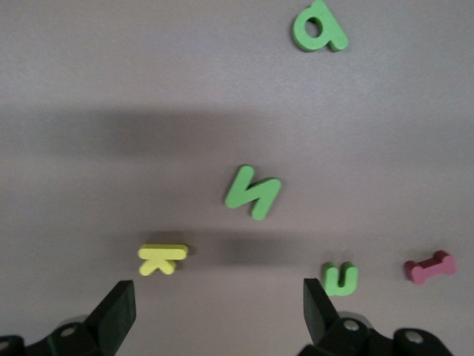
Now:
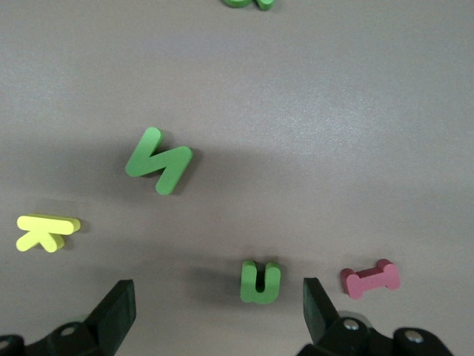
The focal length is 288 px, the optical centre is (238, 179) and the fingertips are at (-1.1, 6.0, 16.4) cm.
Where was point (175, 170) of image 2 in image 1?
[268, 199]
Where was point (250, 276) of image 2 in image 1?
[333, 275]
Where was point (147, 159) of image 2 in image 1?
[244, 193]
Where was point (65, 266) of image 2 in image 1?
[180, 283]
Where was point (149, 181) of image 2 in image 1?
[243, 208]
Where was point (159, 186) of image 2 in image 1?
[255, 213]
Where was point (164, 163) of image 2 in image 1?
[258, 194]
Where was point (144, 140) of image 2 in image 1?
[240, 177]
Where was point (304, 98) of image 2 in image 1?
[372, 126]
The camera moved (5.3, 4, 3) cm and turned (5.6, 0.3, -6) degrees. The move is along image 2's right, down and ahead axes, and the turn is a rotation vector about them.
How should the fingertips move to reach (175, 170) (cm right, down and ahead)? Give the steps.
In image 1: (268, 199)
Lens distortion: small
With the camera's turn undone = (268, 199) rotated by (-5.6, -0.3, 6) degrees = (263, 231)
Shift in x = 263 - 175 = 88 px
Pixels from centre = 263 - 238 = 25 px
Depth = (focal length * move right - pixels from centre * move ahead) / shift = (288 * 5.3 - 25 * 3) / 88 = (1526.4 - 75) / 88 = 1451.4 / 88 = 16.5 cm
Right of the camera = (x - centre x) * depth / focal length = (175 - 238) * 16.5 / 288 = -3.6 cm
Down from the camera = (y - centre y) * depth / focal length = (170 - 179) * 16.5 / 288 = -0.5 cm
Offset = (right, down, depth) - fingertips = (-3.6, -0.5, 16.5) - (-1.1, 6.0, 16.4) = (-2.5, -6.5, 0.1) cm
Between the fingers? no
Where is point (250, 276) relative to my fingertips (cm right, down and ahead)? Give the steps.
In image 1: (333, 275)
Lens distortion: small
With the camera's turn undone = (333, 275) rotated by (-5.6, -0.3, 6) degrees = (323, 317)
Shift in x = 323 - 250 = 73 px
Pixels from centre = 323 - 238 = 85 px
Depth = (focal length * move right - pixels from centre * move ahead) / shift = (288 * 5.3 - 85 * 3) / 73 = (1526.4 - 255) / 73 = 1271.4 / 73 = 17.4 cm
Right of the camera = (x - centre x) * depth / focal length = (250 - 238) * 17.4 / 288 = 0.7 cm
Down from the camera = (y - centre y) * depth / focal length = (276 - 179) * 17.4 / 288 = 5.9 cm
Offset = (right, down, depth) - fingertips = (0.7, 5.9, 17.4) - (-1.1, 6.0, 16.4) = (1.8, -0.1, 1.0) cm
Between the fingers? maybe
